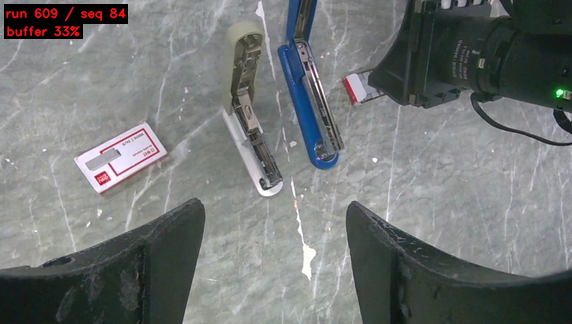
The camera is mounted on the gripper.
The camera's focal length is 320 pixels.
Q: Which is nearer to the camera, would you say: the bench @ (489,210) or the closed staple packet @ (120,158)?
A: the closed staple packet
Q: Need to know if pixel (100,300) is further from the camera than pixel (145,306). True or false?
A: false
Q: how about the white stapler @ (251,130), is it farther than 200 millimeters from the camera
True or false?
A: true
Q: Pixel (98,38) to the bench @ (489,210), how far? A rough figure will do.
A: 544 millimeters
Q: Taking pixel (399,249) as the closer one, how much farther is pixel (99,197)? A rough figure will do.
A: 199 millimeters
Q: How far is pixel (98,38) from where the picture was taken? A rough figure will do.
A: 308 millimeters
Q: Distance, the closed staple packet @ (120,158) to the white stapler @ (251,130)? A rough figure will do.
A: 123 millimeters
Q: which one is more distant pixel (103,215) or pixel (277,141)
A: pixel (277,141)
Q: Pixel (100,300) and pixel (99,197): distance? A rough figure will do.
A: 256 millimeters
